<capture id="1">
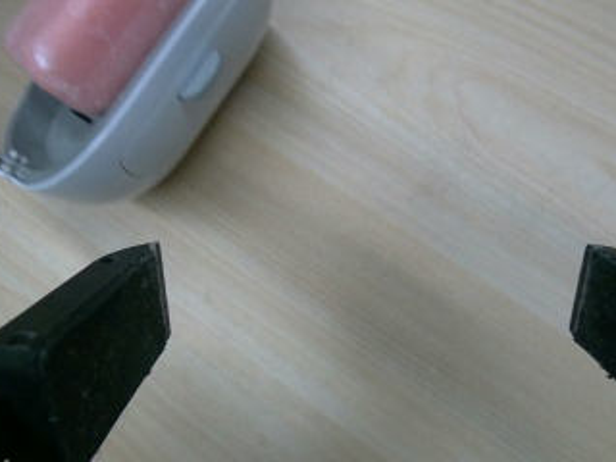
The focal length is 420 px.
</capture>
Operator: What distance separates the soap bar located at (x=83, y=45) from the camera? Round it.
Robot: Around 14 cm.
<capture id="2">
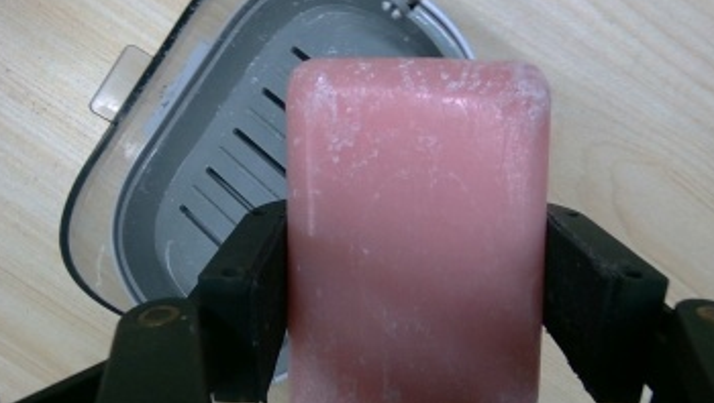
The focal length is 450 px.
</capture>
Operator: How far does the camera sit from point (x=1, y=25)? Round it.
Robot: Around 18 cm.
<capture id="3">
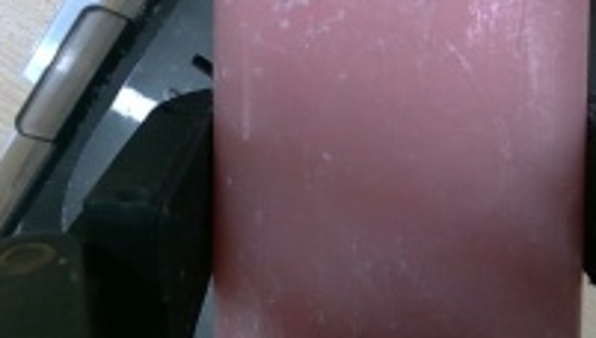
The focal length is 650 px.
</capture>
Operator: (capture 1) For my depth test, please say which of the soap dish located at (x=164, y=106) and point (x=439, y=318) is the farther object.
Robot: Point (x=439, y=318).
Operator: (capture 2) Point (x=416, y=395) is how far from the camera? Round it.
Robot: Around 8 cm.
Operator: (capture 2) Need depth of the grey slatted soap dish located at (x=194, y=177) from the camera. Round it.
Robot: Around 16 cm.
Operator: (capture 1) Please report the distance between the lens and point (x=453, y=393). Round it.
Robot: Around 16 cm.
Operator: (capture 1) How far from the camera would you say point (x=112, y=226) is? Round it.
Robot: Around 19 cm.
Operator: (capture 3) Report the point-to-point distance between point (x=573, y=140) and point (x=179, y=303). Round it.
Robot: Around 5 cm.
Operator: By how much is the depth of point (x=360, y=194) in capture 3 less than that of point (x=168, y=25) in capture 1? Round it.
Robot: 6 cm.
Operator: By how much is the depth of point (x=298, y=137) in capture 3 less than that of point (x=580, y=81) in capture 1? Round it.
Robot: 10 cm.
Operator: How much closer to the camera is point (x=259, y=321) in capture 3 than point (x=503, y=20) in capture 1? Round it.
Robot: 10 cm.
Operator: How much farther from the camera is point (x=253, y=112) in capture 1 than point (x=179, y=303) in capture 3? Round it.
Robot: 12 cm.
